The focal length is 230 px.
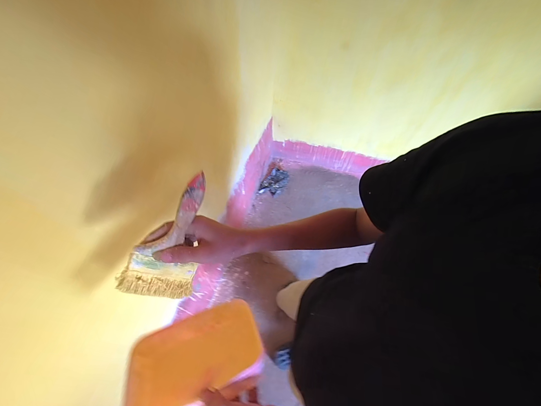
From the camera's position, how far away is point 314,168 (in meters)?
1.991

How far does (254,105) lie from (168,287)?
1.399 m

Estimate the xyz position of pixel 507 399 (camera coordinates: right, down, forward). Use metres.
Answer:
(0.367, 0.304, 0.355)

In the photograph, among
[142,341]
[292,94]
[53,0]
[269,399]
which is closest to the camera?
[142,341]

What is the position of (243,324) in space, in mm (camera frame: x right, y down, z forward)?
(-47, 213, 400)

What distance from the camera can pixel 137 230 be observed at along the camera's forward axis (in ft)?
1.952

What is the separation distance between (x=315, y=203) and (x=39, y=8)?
5.312 ft

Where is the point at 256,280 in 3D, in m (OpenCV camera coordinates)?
(-0.088, 0.472, 1.398)

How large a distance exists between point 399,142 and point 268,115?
949 millimetres

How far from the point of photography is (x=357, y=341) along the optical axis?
1.529 ft

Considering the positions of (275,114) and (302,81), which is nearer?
(302,81)

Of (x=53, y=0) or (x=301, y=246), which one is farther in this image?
(x=53, y=0)

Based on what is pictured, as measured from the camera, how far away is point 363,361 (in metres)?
0.450

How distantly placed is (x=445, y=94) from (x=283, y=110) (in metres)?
0.922

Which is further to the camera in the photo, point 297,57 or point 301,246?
point 297,57

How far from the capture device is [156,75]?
0.907 meters

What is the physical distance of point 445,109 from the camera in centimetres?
131.0

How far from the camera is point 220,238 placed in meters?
0.338

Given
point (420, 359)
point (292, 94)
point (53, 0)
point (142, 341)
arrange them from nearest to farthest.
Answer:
point (142, 341) < point (420, 359) < point (53, 0) < point (292, 94)

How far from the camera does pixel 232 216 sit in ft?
4.144

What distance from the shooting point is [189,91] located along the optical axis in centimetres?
100.0

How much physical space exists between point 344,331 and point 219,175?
667 mm

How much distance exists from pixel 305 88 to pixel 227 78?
571mm
